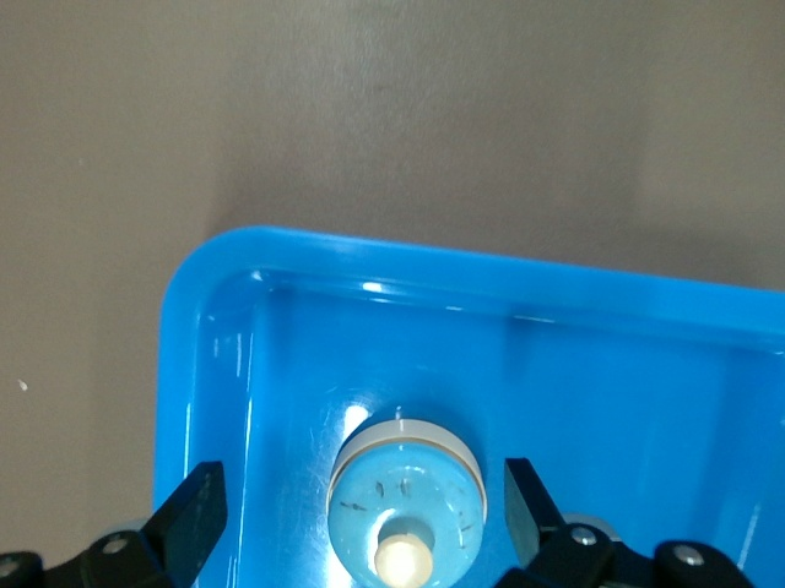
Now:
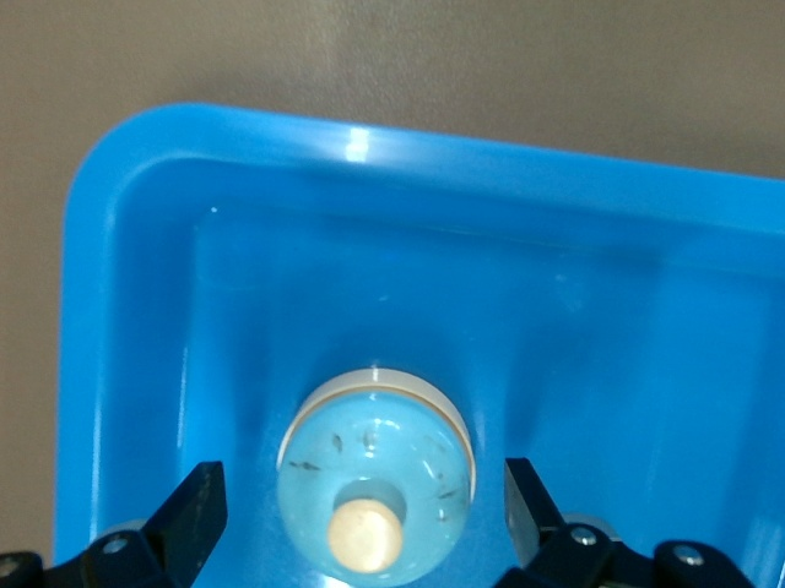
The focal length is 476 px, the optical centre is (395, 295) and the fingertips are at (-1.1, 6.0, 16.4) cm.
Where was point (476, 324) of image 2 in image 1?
[484, 381]
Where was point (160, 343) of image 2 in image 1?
[230, 400]
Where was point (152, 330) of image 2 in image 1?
[226, 391]
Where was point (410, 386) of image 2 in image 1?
[431, 435]
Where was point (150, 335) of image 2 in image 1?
[224, 395]
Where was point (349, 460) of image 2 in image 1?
[389, 502]
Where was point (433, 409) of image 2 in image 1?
[451, 455]
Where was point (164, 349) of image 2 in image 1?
[234, 404]
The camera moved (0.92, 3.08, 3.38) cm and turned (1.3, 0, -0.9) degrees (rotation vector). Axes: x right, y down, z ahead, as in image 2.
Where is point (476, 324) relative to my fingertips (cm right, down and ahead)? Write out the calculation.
In image 1: (484, 381)
Lens distortion: small
Corrected for the turn = (484, 381) rotated by (-1.3, 0, 0.9) degrees = (483, 394)
Parallax in y = 394 − 324 = 70 px
Pixels from centre = 394 − 295 = 99 px
Depth = (focal length × move down − pixels from centre × move ahead) / parallax = (476 × 3.08 − 99 × 3.38) / 70 = (1466.08 − 334.62) / 70 = 1131.46 / 70 = 16.2 cm
Right of the camera = (x − centre x) × depth / focal length = (476 − 395) × 16.2 / 476 = 2.8 cm
Down from the camera = (y − centre y) × depth / focal length = (324 − 295) × 16.2 / 476 = 1.0 cm
From the fingertips = (right, down, depth) − fingertips = (2.8, 1.0, 16.2) − (-1.1, 6.0, 16.4) = (3.9, -5.0, -0.2) cm
Between the fingers? no
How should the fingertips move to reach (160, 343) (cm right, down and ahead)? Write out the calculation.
In image 1: (230, 400)
Lens distortion: small
Corrected for the turn = (230, 400) rotated by (-1.3, 0, 0.9) degrees = (227, 409)
Parallax in x = 227 − 160 = 67 px
Pixels from centre = 227 − 395 = -168 px
Depth = (focal length × move right − pixels from centre × move ahead) / parallax = (476 × 0.92 − (-168) × 3.38) / 67 = (437.92 − (-567.84)) / 67 = 1005.76 / 67 = 15.0 cm
Right of the camera = (x − centre x) × depth / focal length = (160 − 395) × 15.0 / 476 = -7.4 cm
Down from the camera = (y − centre y) × depth / focal length = (343 − 295) × 15.0 / 476 = 1.5 cm
From the fingertips = (right, down, depth) − fingertips = (-7.4, 1.5, 15.0) − (-1.1, 6.0, 16.4) = (-6.3, -4.5, -1.4) cm
Between the fingers? no
